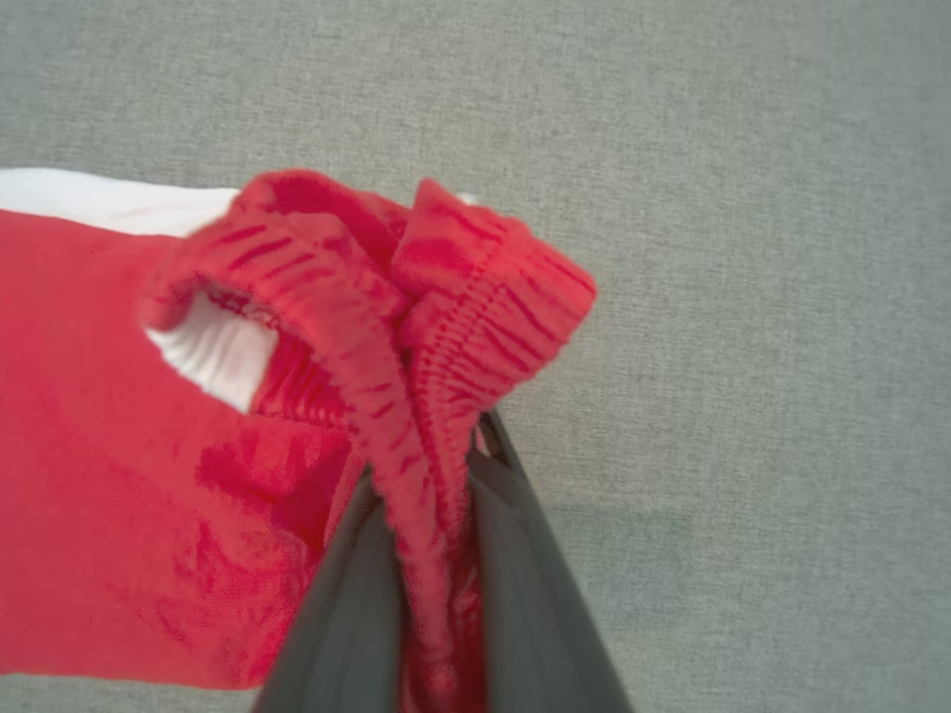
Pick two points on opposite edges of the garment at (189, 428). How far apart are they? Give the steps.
Real span ≈ 17.3 cm
Opposite edges: (166, 680), (212, 191)
Apparent span = sqrt((212 - 166)^2 + (680 - 191)^2) = 491 px
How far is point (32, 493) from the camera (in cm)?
16.1
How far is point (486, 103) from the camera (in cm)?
18.2
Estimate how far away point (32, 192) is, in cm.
16.5
